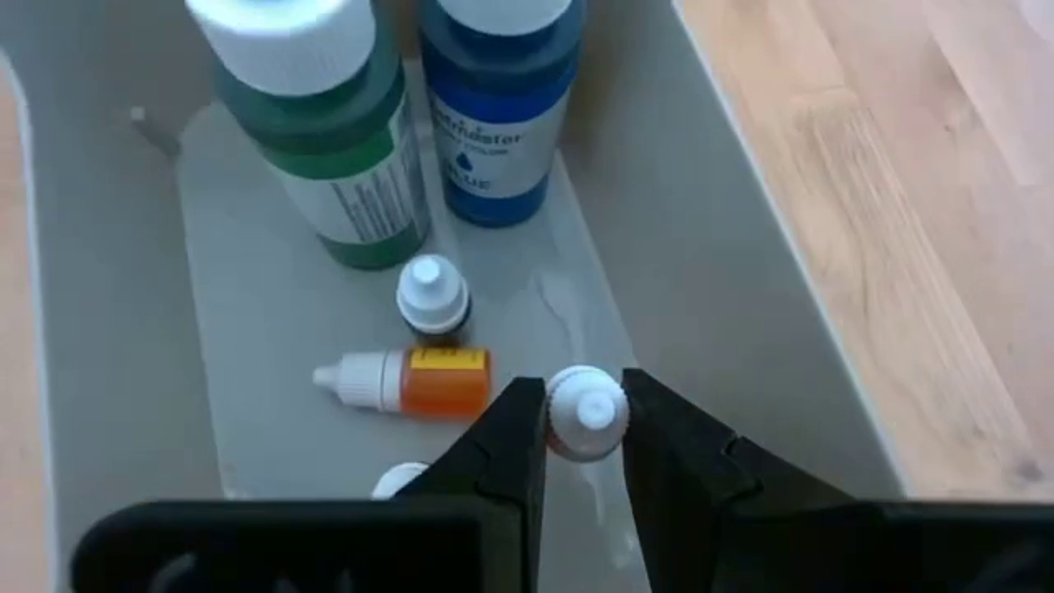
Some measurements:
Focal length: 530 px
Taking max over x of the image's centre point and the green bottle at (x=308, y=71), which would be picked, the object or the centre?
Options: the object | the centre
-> the centre
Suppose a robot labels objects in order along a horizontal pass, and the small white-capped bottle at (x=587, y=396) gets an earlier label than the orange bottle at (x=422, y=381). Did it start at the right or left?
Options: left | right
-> right
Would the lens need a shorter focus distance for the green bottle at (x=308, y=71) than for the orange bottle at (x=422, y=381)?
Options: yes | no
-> yes
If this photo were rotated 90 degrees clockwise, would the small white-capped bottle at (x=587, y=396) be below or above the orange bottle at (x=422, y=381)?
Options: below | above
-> below
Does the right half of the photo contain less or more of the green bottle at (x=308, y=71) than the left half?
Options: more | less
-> less
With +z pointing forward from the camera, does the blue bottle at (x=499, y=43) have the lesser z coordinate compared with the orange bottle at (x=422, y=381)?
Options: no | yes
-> yes
